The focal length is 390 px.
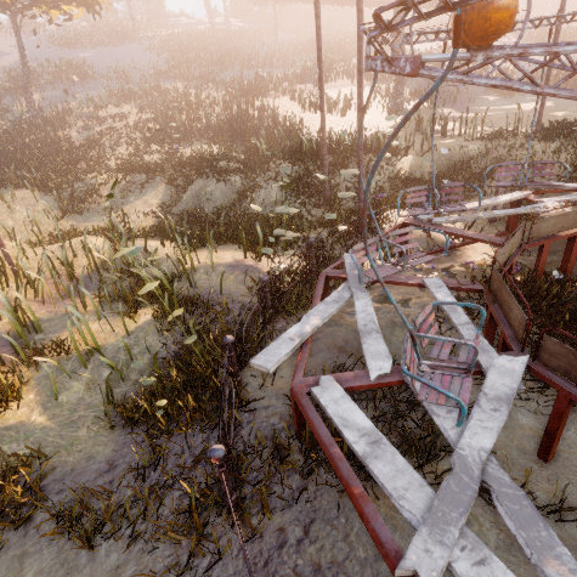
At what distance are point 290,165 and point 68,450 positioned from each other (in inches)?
514

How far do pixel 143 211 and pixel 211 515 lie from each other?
13.5m

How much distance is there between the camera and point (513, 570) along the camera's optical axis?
143 inches

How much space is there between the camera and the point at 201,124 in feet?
82.1

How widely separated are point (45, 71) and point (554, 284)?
47.4 m

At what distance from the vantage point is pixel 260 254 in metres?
10.4

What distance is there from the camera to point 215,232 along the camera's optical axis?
13.3 meters

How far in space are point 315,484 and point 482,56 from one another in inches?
175

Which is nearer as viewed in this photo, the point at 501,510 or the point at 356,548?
the point at 501,510

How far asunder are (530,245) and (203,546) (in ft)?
23.4

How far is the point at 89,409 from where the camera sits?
5937 mm

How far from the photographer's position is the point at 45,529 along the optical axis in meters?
3.93

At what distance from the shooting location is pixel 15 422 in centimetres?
553

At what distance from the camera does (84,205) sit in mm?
16368

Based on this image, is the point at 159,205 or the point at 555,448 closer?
the point at 555,448

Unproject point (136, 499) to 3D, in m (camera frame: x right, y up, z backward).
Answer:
(-1.75, -2.43, -4.14)

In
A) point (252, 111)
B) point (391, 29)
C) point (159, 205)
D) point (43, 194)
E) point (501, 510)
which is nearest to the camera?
point (501, 510)

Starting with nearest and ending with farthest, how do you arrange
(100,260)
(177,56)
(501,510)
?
(501,510)
(100,260)
(177,56)

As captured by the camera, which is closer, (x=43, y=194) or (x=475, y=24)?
(x=475, y=24)

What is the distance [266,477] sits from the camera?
423 centimetres

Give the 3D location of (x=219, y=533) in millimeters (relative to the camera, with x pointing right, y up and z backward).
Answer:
(-730, -2575, -3806)

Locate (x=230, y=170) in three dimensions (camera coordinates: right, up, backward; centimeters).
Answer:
(-261, 505, -1740)

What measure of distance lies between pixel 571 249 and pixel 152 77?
119ft
